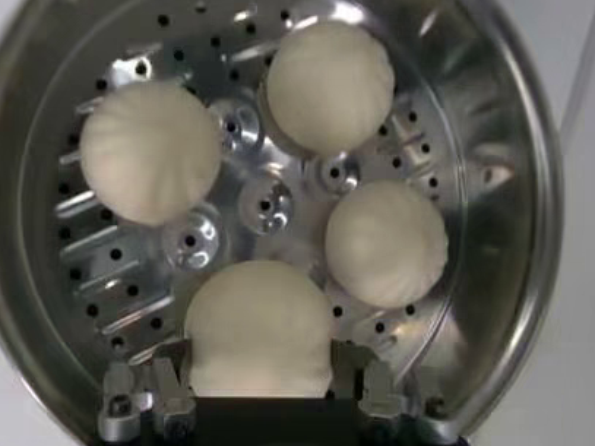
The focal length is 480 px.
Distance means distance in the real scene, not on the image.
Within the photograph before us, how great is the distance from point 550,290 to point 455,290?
0.055 meters

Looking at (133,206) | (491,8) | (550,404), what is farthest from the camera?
(550,404)

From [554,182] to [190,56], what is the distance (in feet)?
0.711

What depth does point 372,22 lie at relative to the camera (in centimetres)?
31.6

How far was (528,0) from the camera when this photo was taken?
0.558m

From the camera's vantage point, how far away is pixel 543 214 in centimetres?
27.2

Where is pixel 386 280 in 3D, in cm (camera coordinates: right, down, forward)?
(4.9, 3.2, 27.7)

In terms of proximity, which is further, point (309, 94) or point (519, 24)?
point (519, 24)

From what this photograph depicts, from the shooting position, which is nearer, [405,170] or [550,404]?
[405,170]

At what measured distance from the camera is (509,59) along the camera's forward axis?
273 millimetres

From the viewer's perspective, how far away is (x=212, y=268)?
0.281 meters

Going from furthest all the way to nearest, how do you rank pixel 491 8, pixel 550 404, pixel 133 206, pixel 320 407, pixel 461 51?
1. pixel 550 404
2. pixel 461 51
3. pixel 491 8
4. pixel 133 206
5. pixel 320 407

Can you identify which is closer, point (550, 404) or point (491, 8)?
point (491, 8)

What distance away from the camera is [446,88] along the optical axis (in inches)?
12.50

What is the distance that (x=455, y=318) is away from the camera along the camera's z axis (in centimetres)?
29.7

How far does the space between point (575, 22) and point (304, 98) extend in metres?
0.454

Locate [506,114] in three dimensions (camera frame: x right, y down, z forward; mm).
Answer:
(115, -60, 285)

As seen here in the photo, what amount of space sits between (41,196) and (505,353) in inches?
10.26

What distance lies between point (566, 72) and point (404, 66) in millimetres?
341

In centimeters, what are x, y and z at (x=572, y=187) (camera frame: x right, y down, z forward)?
(28.2, -3.6, 53.2)

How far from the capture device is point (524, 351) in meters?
0.259

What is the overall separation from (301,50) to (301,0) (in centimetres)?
5.6

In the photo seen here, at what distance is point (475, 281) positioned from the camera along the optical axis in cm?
29.5
